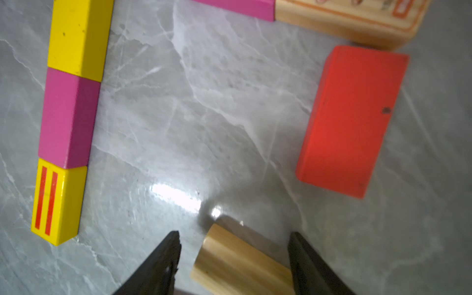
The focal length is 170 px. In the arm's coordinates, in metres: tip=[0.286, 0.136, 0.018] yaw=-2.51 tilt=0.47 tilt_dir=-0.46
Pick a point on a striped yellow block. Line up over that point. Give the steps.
Striped yellow block: pixel (59, 202)
Where the gripper would land: (236, 238)
Error right in the image ≈ -0.128 m
Error up in the image ≈ 0.011 m
Image right, in the arm's axes = (cos(yaw), sin(yaw)) = (cos(-2.51), sin(-2.51)) = (-0.807, -0.590)
Image up, in the arm's axes = (-sin(yaw), cos(yaw)) = (0.590, -0.807)
Move = error right × image right + error up × image up = -0.128 × (-0.807, -0.590) + 0.011 × (0.590, -0.807) = (0.110, 0.067) m
New position = tip + move = (0.286, 0.136) + (0.110, 0.067) = (0.396, 0.203) m
Distance to move = √(0.110² + 0.067²) = 0.129 m
Lined up to begin with (within 0.02 m)? 0.129 ≥ 0.02, so no
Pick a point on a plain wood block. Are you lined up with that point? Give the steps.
Plain wood block: pixel (238, 263)
Where the gripper would land: (236, 238)
Error right in the image ≈ 0.003 m
Error up in the image ≈ -0.010 m
Image right, in the arm's axes = (cos(yaw), sin(yaw)) = (cos(-2.51), sin(-2.51)) = (-0.807, -0.590)
Image up, in the arm's axes = (-sin(yaw), cos(yaw)) = (0.590, -0.807)
Move = error right × image right + error up × image up = 0.003 × (-0.807, -0.590) + (-0.010) × (0.590, -0.807) = (-0.008, 0.006) m
New position = tip + move = (0.286, 0.136) + (-0.008, 0.006) = (0.278, 0.142) m
Distance to move = √((-0.008)² + 0.006²) = 0.010 m
Lined up (within 0.02 m)? 0.010 < 0.02, so yes
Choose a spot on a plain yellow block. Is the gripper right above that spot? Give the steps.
Plain yellow block: pixel (79, 35)
Where the gripper would land: (236, 238)
Error right in the image ≈ -0.100 m
Error up in the image ≈ 0.114 m
Image right, in the arm's axes = (cos(yaw), sin(yaw)) = (cos(-2.51), sin(-2.51)) = (-0.807, -0.590)
Image up, in the arm's axes = (-sin(yaw), cos(yaw)) = (0.590, -0.807)
Move = error right × image right + error up × image up = -0.100 × (-0.807, -0.590) + 0.114 × (0.590, -0.807) = (0.148, -0.033) m
New position = tip + move = (0.286, 0.136) + (0.148, -0.033) = (0.434, 0.103) m
Distance to move = √(0.148² + (-0.033)²) = 0.152 m
Lined up (within 0.02 m)? 0.152 ≥ 0.02, so no
